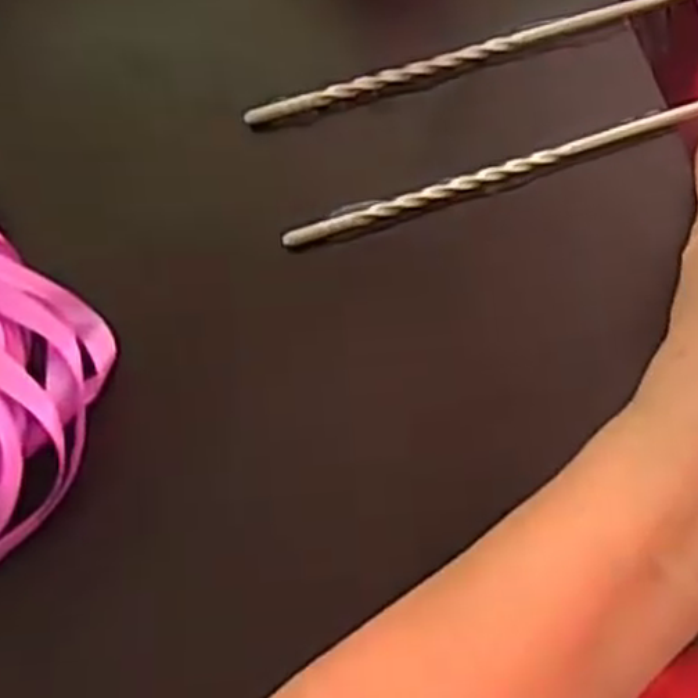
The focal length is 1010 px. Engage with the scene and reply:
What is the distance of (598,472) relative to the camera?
283 mm

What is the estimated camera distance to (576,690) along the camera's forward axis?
0.893ft

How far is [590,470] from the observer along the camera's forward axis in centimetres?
28.6

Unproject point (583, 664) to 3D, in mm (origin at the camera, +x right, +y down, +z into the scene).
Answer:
(64, 84, 271)

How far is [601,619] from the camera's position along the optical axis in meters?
0.270

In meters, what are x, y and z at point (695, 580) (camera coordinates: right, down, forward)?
(0.096, 0.064, 0.274)

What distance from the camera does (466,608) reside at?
275mm

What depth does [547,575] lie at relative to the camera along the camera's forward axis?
270mm

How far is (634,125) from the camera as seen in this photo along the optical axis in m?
0.344

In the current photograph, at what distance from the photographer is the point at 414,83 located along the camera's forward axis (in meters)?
0.366

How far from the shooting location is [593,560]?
0.269 meters
